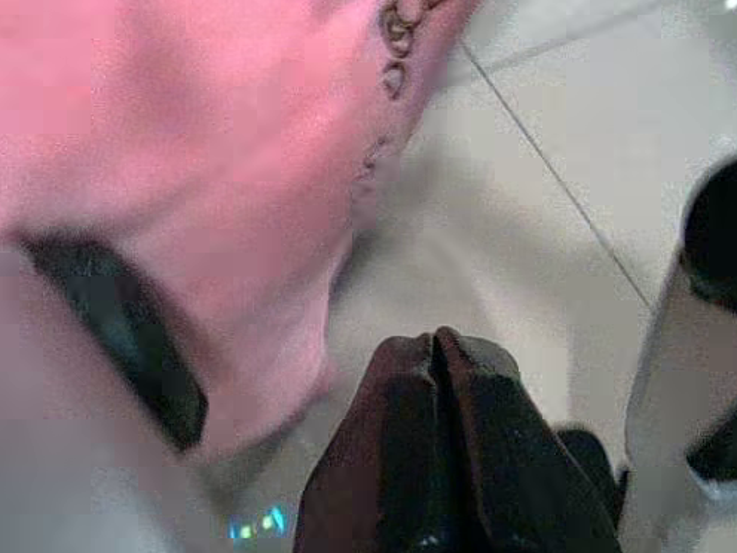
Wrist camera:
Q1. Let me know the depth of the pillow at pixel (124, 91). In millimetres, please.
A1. 157 mm

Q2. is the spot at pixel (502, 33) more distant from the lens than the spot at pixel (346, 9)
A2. yes

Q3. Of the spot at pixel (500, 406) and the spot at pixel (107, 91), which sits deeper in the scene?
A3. the spot at pixel (107, 91)

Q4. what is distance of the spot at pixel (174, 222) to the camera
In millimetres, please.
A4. 193 mm

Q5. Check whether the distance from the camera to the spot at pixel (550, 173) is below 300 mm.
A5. no

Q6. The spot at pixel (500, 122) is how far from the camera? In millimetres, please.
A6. 661 mm

